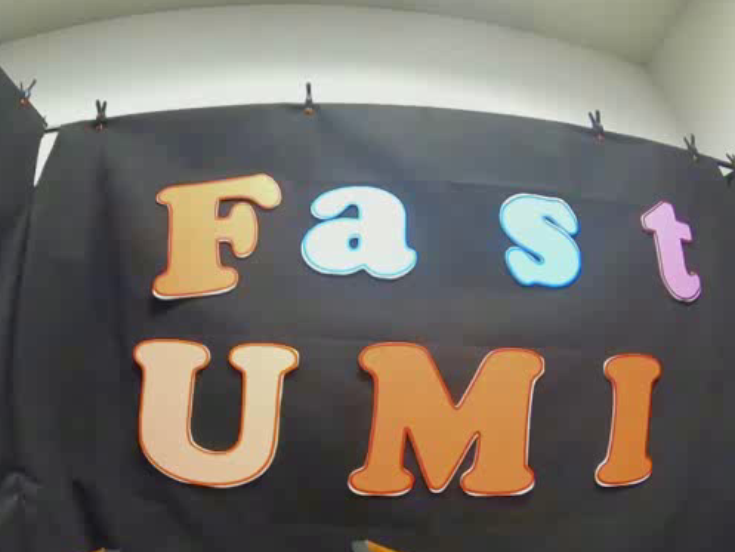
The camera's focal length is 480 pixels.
The camera depth at the spot at (80,432) is 730 millimeters.
Comparing how far the spot at (28,518) and the spot at (333,150) are from the camera, the farther is the spot at (333,150).
The camera's distance to the spot at (210,110) is greater than its distance to the spot at (79,311) by 252 millimeters.
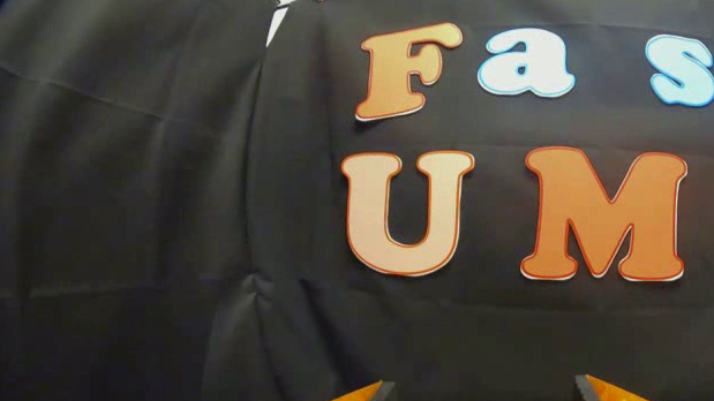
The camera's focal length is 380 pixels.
The camera depth at the spot at (279,99) is 972 millimeters.
Comparing how far the spot at (233,346) and the spot at (415,47) are from the camera, the farther is the spot at (415,47).
The camera's distance to the spot at (327,86) is greater than its distance to the spot at (234,275) by 141 millimeters.
